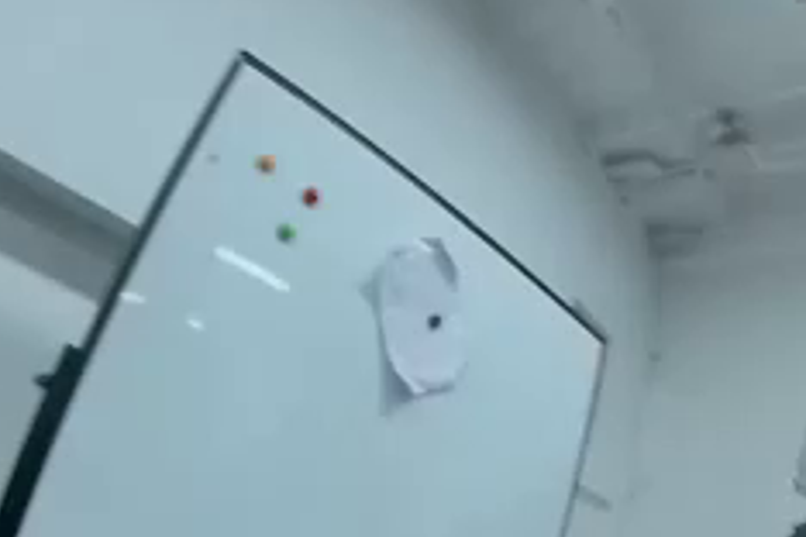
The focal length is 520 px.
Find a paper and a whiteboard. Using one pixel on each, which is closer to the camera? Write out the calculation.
Paper: at (418, 283), depth ~ 104.6 cm
Whiteboard: at (242, 456), depth ~ 83.1 cm
Comparison: 83.1 < 104.6
Closer to the camera: whiteboard
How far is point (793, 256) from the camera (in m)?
2.132
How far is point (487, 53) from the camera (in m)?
1.946
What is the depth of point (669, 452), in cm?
233.3
